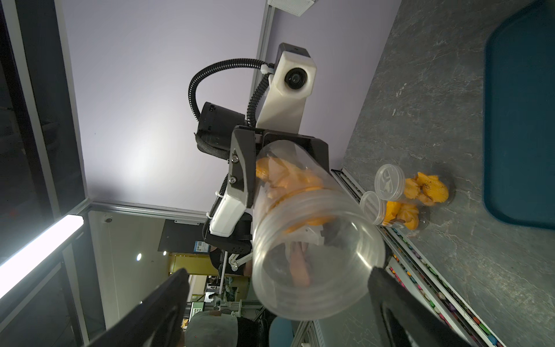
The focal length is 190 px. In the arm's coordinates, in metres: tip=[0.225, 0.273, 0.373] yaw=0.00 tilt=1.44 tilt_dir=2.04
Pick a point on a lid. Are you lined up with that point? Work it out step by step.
Lid: pixel (388, 182)
Spot straight below the gripper: (332, 282)
Error right in the image ~ -0.137 m, after correcting for the viewing angle (in raw pixels, the point is right of the landing spot)
Error up in the image ~ 0.178 m
Image right, in the arm's axes = (cos(yaw), sin(yaw)) = (cos(0.00), sin(0.00)) = (1.000, 0.000)
Image up, in the arm's axes = (-sin(yaw), cos(yaw)) = (0.000, 1.000)
Move = error right * image right + error up * image up = -0.137 * (1.000, 0.000) + 0.178 * (0.000, 1.000) = (-0.137, 0.178) m
New position = tip + move = (0.225, 0.273) + (-0.137, 0.178) = (0.088, 0.451) m
Length of the move = sqrt((-0.137)**2 + 0.178**2) = 0.225 m
Lined up (within 0.02 m)? 0.225 >= 0.02, so no
